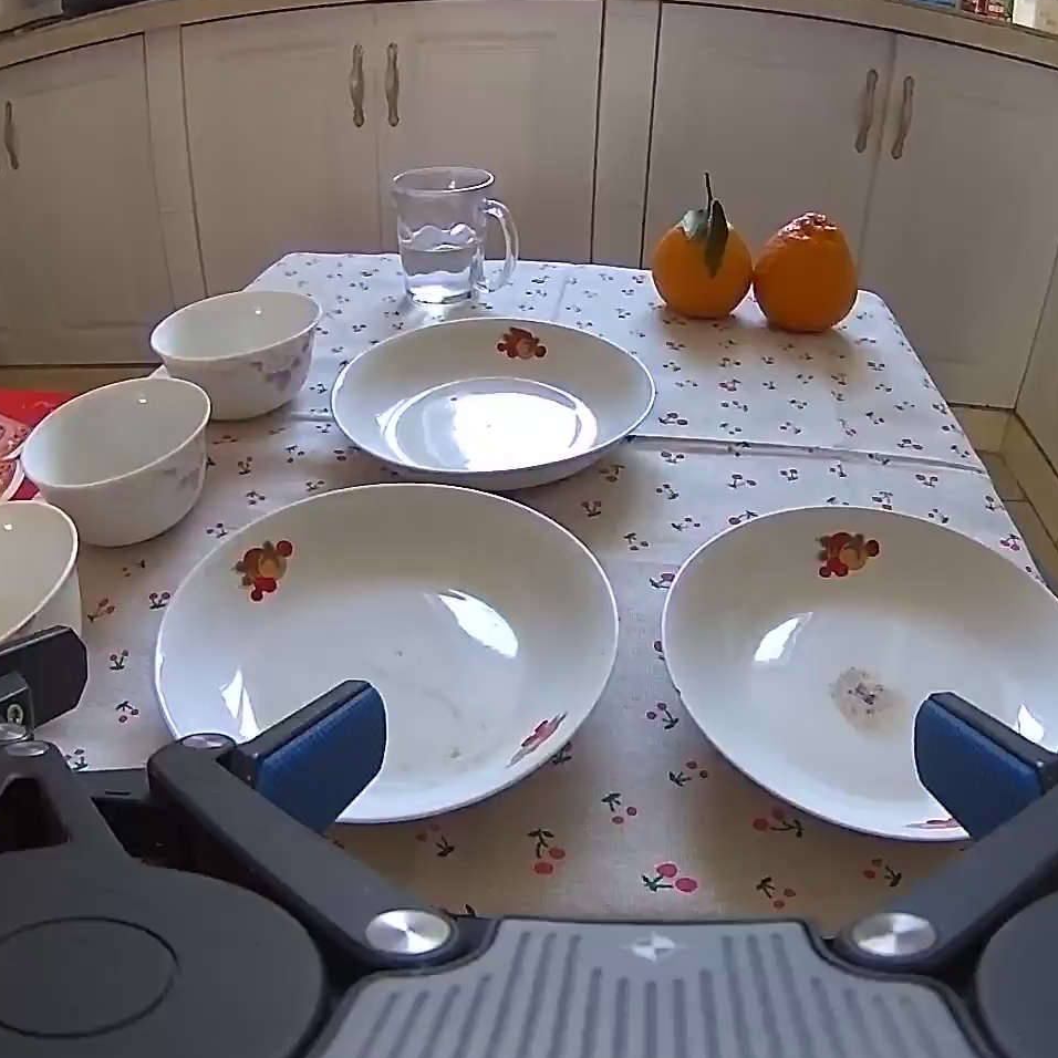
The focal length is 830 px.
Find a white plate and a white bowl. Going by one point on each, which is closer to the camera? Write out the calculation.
White plate: pixel (462, 401), depth ≈ 48.7 cm
White bowl: pixel (93, 436), depth ≈ 37.5 cm
Comparison: 37.5 < 48.7
Closer: white bowl
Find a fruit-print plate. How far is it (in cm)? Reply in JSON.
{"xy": [812, 631], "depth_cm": 35.2}
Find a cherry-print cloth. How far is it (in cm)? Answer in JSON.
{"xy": [764, 421], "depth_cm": 50.8}
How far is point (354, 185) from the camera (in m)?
1.27
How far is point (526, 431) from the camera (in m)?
0.46
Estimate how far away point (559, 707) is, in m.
0.29
